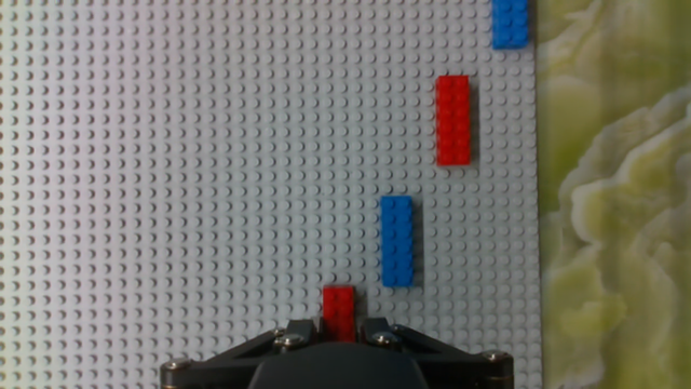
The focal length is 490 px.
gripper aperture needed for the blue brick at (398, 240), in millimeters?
Somewhere near 16 mm.
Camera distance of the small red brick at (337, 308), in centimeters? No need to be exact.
Approximately 25 cm.
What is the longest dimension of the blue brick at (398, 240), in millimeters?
I'd say 47 mm.
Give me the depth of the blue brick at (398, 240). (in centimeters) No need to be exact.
Close to 26 cm.
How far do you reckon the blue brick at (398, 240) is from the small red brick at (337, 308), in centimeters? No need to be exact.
I'd say 5 cm.
